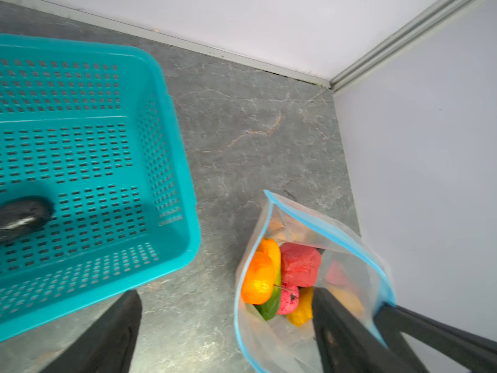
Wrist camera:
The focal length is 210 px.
Q1. Which vertical line of a 3x3 composition grid lies closer to the teal basket @ column 49, row 118: right or left?
A1. Left.

Q2. Looking from the camera, should the label 'the dark aubergine @ column 1, row 223 is on the left of the orange fruit @ column 260, row 276' be rejected?
A2. No.

Q3. If someone behind the camera can't find the dark aubergine @ column 1, row 223, should I say check to the right or left of the orange fruit @ column 260, row 276?
A3. Left.

Q4. Would nudging the camera leftward bring the teal basket @ column 49, row 118 closer to the middle of the view?
A4. Yes.

